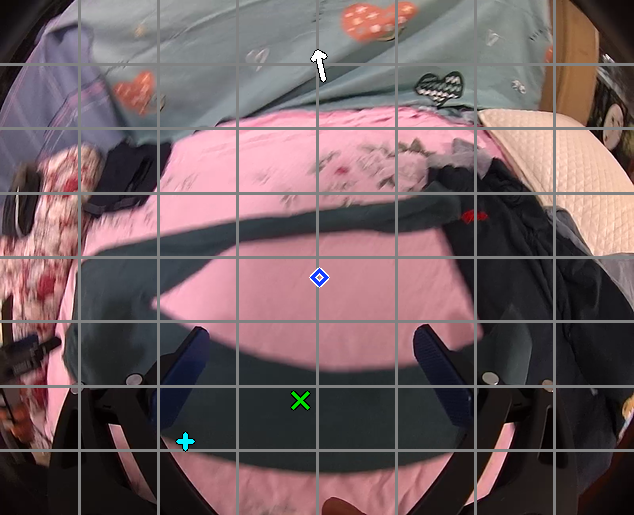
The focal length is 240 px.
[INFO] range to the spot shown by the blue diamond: 30 cm
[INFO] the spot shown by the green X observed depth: 22 cm
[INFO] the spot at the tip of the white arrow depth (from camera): 37 cm
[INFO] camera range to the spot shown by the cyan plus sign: 20 cm
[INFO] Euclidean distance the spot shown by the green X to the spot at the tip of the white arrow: 59 cm
